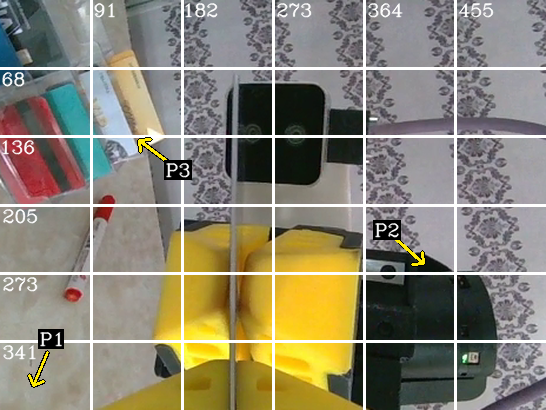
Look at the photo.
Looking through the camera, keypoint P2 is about 270 mm away.
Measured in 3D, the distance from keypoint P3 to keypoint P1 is 239 mm.
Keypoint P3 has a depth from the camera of 445 mm.
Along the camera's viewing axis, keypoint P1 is 365 mm out.
